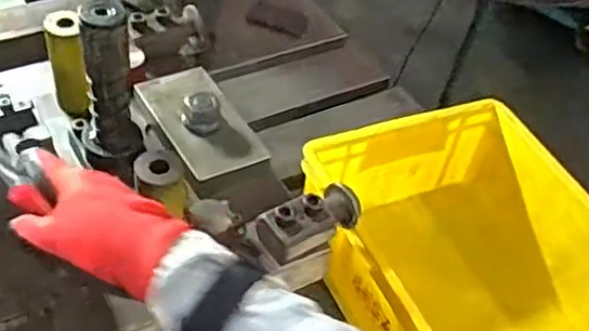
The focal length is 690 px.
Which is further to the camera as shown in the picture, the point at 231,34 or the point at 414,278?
the point at 231,34

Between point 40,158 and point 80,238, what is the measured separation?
0.09 m

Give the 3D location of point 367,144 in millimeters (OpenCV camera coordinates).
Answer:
(78, -21, 762)

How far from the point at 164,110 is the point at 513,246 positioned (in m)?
0.47

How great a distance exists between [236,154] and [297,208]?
0.325 feet

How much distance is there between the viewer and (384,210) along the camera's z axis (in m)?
0.88

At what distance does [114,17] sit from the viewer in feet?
1.83

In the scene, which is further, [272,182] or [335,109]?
[335,109]

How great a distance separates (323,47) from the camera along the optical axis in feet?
3.49

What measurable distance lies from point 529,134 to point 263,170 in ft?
1.06

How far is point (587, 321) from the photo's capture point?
756mm

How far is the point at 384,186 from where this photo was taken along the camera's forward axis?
0.87 metres

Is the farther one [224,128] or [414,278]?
[414,278]

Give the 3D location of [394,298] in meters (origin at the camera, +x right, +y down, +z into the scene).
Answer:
(0.091, 0.121, 0.625)

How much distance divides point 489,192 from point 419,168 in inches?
4.17

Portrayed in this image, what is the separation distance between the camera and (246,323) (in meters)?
0.36

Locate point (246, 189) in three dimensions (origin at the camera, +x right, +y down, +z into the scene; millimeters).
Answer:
(-47, 25, 670)

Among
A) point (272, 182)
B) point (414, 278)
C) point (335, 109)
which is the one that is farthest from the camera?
point (335, 109)

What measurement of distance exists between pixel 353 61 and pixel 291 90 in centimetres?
12.9

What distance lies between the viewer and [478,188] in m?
0.91

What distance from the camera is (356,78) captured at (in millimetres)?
1103

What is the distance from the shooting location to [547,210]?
31.07 inches

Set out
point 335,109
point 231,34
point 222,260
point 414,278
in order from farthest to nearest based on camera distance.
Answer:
1. point 231,34
2. point 335,109
3. point 414,278
4. point 222,260
